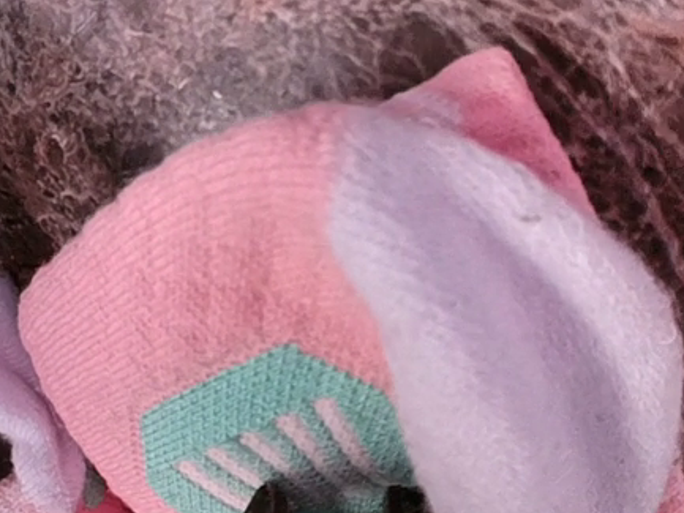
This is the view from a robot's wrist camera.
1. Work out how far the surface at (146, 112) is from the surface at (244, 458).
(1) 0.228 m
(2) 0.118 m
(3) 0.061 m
(3)
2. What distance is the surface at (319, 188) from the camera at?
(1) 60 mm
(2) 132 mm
(1)
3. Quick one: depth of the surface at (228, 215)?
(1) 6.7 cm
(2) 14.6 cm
(1)
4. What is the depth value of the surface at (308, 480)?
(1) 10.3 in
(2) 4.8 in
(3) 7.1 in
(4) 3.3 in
(4)
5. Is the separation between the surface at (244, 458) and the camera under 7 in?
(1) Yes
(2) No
(1)
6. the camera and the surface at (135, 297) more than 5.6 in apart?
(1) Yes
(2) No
(2)
